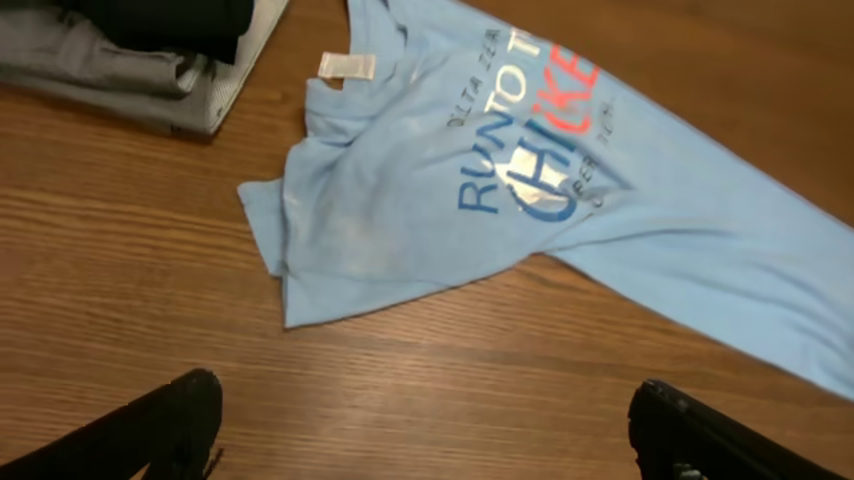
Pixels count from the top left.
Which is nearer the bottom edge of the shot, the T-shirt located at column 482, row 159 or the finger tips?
The finger tips.

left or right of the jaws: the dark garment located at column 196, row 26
Left.

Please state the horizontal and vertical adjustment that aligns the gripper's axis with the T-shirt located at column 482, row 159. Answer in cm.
Right by 4.5 cm; down by 2.6 cm.

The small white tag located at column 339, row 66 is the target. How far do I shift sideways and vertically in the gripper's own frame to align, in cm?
Left by 7.8 cm; up by 4.3 cm.

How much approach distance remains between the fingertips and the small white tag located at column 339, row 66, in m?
0.339 m.

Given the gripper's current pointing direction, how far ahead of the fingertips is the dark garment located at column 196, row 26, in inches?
9.6 in.

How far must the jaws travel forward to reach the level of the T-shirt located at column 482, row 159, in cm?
28.5 cm.

